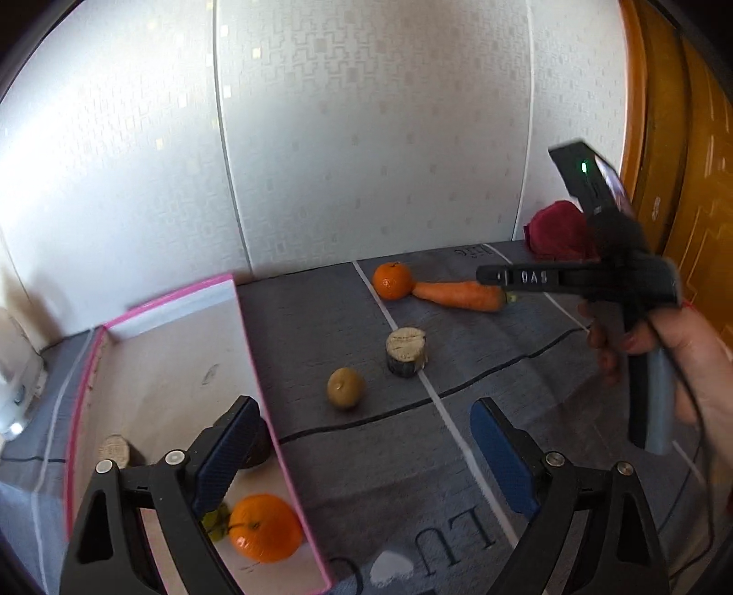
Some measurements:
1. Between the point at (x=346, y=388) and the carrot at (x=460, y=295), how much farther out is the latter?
approx. 76 millimeters
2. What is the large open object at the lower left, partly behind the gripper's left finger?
A shallow box or tray
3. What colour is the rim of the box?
The rim of the box is pink.
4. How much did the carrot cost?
I can't tell from the photo what the carrot cost.
